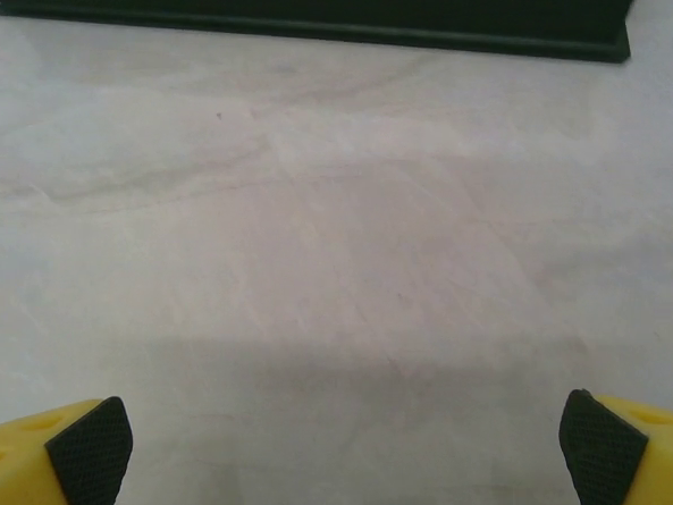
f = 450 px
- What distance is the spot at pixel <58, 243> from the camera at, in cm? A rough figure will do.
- approx. 17 centimetres
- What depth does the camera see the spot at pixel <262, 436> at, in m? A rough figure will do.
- approx. 0.13 metres
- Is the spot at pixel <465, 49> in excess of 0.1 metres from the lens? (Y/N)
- Y
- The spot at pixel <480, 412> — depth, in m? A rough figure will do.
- approx. 0.12 metres
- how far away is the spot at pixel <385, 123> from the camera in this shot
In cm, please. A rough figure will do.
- approx. 19 centimetres
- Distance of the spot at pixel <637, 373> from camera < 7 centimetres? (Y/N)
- N
